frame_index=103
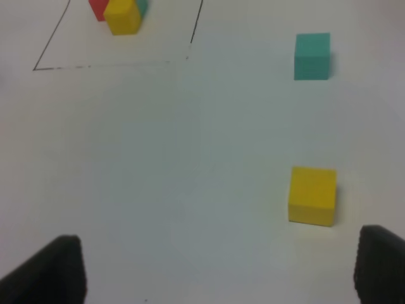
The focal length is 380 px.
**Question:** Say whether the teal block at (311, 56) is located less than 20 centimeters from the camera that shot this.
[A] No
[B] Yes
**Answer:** [A]

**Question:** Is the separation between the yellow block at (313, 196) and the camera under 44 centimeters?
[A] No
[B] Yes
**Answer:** [B]

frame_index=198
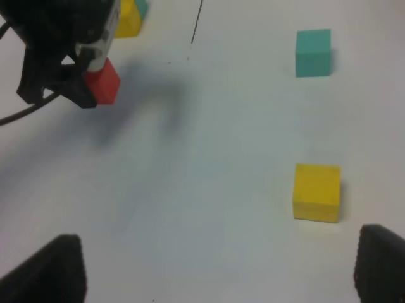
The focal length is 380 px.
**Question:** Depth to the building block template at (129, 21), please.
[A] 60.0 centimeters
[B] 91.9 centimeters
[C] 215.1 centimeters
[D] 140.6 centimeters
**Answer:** [A]

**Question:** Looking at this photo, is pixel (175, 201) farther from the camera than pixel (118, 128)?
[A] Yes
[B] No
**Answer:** [B]

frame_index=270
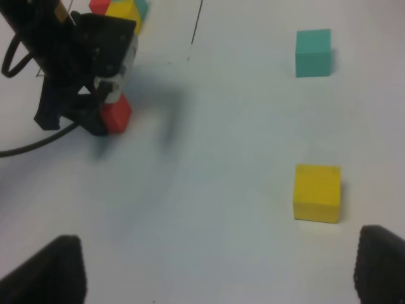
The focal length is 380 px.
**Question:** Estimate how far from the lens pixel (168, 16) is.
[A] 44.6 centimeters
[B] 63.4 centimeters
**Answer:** [B]

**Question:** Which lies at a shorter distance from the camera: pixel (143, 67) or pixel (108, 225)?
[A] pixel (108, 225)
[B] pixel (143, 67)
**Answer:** [A]

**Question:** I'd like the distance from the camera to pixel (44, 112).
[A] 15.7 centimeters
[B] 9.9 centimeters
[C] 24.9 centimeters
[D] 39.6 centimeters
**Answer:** [D]

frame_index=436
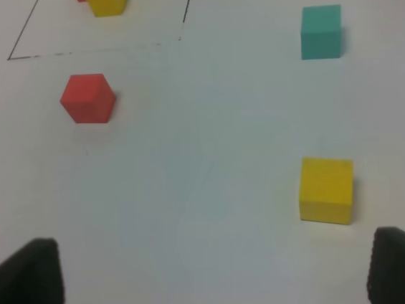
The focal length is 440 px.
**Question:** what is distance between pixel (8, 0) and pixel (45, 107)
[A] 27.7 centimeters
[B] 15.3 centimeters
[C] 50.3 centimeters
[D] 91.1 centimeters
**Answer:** [A]

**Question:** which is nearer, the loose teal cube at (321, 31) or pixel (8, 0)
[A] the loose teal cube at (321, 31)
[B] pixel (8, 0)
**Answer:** [A]

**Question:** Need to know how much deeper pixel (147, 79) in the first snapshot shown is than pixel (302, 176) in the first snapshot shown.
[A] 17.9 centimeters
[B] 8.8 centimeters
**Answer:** [A]

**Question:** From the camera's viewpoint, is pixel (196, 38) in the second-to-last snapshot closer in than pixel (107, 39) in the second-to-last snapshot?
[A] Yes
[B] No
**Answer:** [B]

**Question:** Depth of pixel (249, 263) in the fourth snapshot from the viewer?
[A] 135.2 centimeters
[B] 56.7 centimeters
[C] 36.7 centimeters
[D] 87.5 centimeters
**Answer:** [C]

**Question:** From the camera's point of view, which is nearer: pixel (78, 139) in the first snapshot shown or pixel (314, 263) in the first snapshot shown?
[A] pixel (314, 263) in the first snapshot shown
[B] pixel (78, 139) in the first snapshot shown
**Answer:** [A]

